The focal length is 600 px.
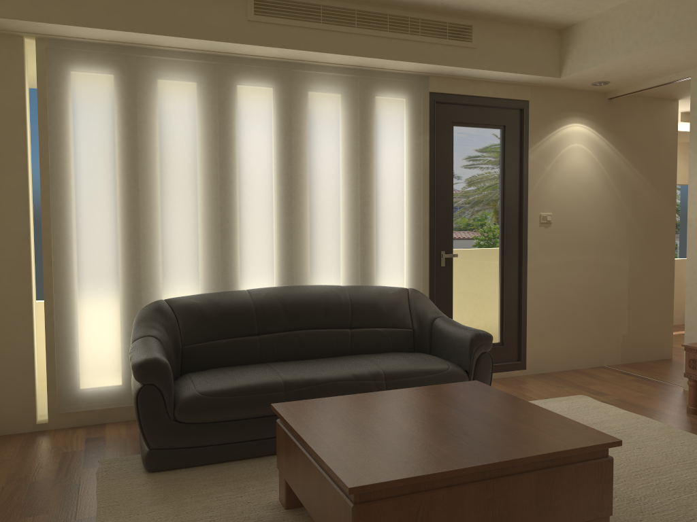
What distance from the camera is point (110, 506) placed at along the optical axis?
2919 mm

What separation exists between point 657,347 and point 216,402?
15.4 feet

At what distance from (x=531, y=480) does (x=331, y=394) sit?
156 centimetres

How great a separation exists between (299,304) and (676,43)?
3.17 metres

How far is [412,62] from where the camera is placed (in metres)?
4.59

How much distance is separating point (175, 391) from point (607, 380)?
3721 millimetres

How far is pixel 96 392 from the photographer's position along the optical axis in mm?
4137

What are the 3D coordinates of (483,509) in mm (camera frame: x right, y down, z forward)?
(499, 918, 2228)

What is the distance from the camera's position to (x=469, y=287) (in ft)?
17.3

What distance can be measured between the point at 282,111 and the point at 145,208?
48.3 inches

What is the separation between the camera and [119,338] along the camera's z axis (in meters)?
4.17

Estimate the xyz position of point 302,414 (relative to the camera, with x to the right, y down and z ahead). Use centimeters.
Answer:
(-21, 71, 280)

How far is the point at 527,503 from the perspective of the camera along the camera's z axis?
7.55ft

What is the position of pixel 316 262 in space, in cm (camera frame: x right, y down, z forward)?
(-25, 1, 467)

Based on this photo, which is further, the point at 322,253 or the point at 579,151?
the point at 579,151

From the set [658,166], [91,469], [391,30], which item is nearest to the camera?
[91,469]

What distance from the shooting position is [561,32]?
5075 mm

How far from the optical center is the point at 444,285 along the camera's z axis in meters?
5.15

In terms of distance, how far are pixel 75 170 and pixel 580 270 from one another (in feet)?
14.3

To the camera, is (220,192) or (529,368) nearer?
(220,192)

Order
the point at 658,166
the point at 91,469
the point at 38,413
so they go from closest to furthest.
the point at 91,469, the point at 38,413, the point at 658,166

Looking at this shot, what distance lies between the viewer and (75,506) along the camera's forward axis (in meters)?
2.94

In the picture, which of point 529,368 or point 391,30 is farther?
point 529,368
